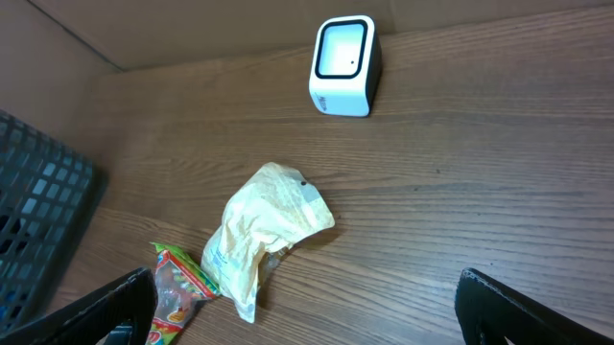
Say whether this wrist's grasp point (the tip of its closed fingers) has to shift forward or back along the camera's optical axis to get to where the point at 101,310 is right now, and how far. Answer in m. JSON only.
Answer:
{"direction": "back", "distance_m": 0.024}

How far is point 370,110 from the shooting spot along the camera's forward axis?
0.475 metres

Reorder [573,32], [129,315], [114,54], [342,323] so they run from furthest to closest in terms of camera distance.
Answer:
[114,54]
[573,32]
[342,323]
[129,315]

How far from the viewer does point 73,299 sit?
0.577 m

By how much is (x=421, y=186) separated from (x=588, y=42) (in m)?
0.270

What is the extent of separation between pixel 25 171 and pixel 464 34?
0.752 m

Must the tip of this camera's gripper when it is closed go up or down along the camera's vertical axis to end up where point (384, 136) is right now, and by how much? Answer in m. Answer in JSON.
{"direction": "up", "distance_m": 0.084}

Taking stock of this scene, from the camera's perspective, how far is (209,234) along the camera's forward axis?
0.507 meters

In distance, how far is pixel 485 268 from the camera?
0.330 meters

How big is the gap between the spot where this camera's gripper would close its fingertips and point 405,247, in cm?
30.8

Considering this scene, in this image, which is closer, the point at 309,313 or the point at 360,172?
the point at 309,313

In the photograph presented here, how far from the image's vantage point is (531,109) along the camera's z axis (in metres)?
0.377

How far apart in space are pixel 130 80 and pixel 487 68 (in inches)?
33.28

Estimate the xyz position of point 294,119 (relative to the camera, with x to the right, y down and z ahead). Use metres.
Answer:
(-0.017, -0.088, 0.534)

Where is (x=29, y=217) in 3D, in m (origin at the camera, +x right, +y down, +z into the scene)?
(-0.486, 0.082, 0.544)

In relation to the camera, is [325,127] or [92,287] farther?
[92,287]

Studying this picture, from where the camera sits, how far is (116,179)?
0.679 meters

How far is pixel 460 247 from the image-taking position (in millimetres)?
348

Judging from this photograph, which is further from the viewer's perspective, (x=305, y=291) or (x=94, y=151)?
(x=94, y=151)

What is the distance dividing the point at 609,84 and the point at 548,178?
0.134 m

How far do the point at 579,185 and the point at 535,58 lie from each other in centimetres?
17.8

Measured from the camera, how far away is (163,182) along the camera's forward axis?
0.609 metres

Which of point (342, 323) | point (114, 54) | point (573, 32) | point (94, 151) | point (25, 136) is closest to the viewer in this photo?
point (342, 323)

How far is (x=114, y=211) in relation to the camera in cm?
63.7

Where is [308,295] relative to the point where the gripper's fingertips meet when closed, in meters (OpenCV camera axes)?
(0.006, 0.125, 0.303)

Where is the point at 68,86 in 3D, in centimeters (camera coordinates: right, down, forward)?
(-71.2, -25.5, 93.1)

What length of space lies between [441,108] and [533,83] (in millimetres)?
110
